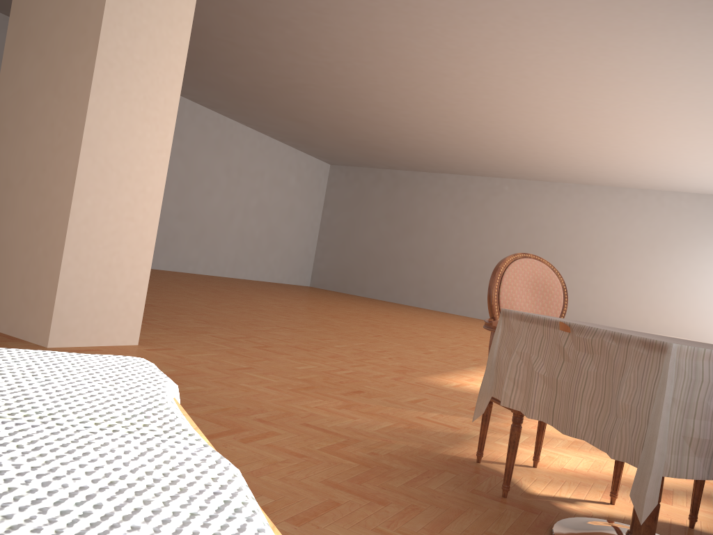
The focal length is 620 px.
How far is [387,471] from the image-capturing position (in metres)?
2.32

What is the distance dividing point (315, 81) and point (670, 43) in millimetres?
5955

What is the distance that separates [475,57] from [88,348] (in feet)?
23.0

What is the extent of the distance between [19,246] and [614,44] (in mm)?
6991

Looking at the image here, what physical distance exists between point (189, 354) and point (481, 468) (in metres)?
2.22

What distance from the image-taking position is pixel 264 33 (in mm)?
9209

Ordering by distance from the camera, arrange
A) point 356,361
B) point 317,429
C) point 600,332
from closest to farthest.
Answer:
point 600,332, point 317,429, point 356,361

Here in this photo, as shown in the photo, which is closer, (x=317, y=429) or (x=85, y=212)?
(x=317, y=429)

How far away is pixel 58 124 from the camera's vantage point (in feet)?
11.8

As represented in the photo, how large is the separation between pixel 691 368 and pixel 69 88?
11.5 ft

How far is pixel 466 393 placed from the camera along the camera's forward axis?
173 inches

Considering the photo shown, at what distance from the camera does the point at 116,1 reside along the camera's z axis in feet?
11.6

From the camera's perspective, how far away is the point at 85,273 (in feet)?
11.9

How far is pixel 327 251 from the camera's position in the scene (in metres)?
19.8

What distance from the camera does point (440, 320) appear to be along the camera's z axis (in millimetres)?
13358

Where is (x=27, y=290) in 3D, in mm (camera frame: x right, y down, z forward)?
(-1927, 89, 3616)

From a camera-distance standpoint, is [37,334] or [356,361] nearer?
[37,334]

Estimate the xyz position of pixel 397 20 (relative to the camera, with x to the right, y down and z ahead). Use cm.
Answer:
(53, -328, 795)

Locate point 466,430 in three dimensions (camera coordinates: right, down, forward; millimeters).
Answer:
(570, 809, 3208)

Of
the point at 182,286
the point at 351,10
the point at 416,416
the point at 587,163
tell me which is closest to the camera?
the point at 416,416

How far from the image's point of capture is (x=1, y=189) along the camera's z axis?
3.81 metres

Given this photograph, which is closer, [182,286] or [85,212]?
[85,212]

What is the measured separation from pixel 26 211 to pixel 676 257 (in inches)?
592
